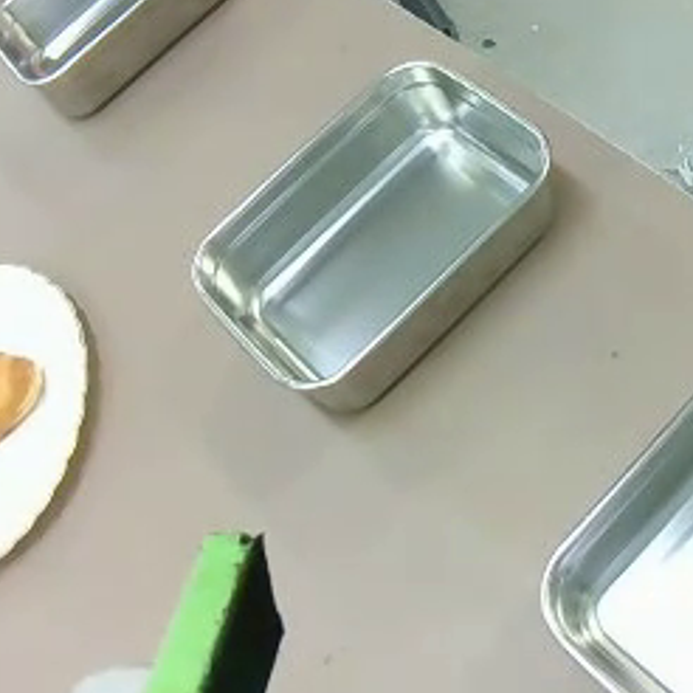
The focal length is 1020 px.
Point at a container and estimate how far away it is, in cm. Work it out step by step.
Pixel: (347, 263)
Edges: (256, 356), (505, 107)
Apparent span = sqrt((505 - 256)^2 + (356 - 107)^2) = 352 px
Actual span ≈ 18.9 cm
Depth = focal length * actual span / apparent span = 1020 * 18.9 / 352 = 54.8 cm
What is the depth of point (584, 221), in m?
0.55
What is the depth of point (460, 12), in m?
1.94
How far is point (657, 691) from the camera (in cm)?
41.8
